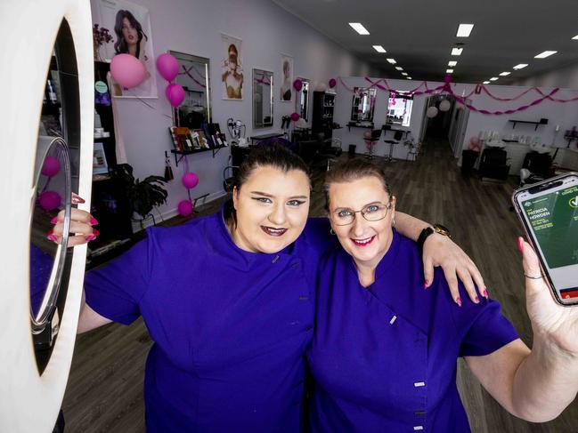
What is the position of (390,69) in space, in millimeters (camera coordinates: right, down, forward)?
(5739, -8307, 17359)

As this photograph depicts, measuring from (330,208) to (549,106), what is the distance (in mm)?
11319

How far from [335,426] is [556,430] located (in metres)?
1.80

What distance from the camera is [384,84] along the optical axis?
35.4 feet

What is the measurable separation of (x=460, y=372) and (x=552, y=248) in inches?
84.0

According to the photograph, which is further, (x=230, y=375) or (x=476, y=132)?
(x=476, y=132)

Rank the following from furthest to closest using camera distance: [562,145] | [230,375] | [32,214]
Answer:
[562,145], [230,375], [32,214]

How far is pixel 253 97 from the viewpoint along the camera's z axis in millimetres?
6418

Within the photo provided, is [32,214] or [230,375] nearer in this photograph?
[32,214]

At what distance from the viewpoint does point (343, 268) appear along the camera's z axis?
1.13 meters

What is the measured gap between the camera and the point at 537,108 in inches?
360

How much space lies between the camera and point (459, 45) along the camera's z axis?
8.66 metres

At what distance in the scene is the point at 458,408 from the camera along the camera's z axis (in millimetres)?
1077

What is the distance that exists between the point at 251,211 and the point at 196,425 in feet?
2.51

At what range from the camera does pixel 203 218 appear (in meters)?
1.19

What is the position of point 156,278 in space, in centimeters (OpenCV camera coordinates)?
(-43, 20, 98)

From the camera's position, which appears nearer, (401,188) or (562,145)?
(401,188)

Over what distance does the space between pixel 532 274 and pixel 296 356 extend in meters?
0.76

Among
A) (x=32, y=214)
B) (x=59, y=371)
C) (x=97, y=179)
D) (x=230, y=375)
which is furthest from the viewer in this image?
(x=97, y=179)

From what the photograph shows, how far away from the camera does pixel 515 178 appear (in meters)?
8.99

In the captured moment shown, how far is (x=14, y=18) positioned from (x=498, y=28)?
8.80m

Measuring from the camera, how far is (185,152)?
454 centimetres

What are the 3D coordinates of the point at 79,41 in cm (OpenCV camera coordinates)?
(-38, -32, 55)
